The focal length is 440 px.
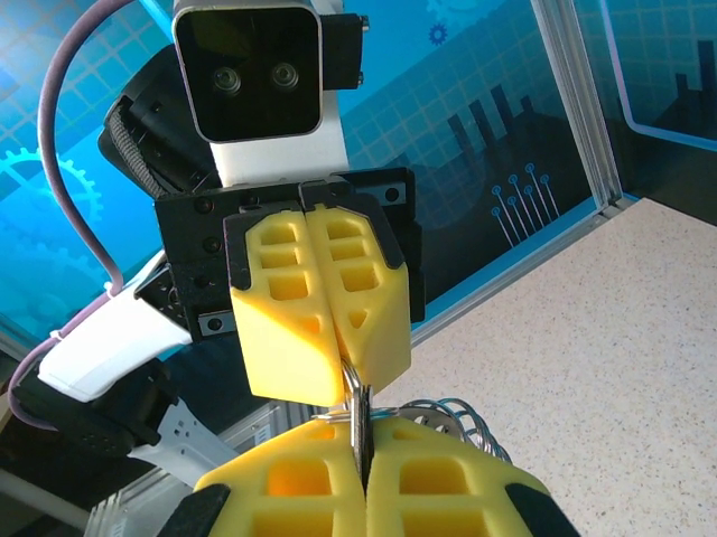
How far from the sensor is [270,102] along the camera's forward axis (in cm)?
14.4

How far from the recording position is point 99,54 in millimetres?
584

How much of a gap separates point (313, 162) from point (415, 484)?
4.90 inches

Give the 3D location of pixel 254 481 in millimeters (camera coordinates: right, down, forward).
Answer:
(-16, 31, 64)

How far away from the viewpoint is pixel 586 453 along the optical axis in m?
0.540

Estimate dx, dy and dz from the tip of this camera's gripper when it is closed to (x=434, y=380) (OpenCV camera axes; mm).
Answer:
(125, 150, 655)

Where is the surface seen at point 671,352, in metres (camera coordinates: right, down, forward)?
(0.410, 0.105, 0.571)

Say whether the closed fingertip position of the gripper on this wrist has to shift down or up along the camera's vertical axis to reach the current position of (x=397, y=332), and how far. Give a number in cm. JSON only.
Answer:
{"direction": "up", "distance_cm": 1.8}

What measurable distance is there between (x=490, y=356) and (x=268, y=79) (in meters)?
0.662

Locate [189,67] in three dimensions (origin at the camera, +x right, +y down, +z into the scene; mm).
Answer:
(-51, -62, 130)

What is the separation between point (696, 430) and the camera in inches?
19.55

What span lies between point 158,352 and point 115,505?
854 millimetres

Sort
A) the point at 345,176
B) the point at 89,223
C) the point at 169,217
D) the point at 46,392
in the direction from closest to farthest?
the point at 169,217
the point at 345,176
the point at 46,392
the point at 89,223

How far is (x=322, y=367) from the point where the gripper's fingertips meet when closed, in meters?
0.021

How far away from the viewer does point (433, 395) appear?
72.6 centimetres

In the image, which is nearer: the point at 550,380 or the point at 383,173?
the point at 383,173

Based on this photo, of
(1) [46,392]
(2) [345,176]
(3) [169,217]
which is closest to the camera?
(3) [169,217]

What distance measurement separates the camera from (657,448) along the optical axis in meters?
0.504

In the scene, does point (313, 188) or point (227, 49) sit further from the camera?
point (313, 188)

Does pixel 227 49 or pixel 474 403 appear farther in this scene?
pixel 474 403

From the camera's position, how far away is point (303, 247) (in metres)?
0.131

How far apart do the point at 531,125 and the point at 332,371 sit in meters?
0.796

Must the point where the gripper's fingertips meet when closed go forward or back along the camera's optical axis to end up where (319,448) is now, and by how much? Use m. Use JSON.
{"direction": "back", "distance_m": 0.019}

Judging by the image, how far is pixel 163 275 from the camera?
28.3 centimetres

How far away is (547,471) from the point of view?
0.549m

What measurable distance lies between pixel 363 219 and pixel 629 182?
849mm

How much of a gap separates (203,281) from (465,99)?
67.5 centimetres
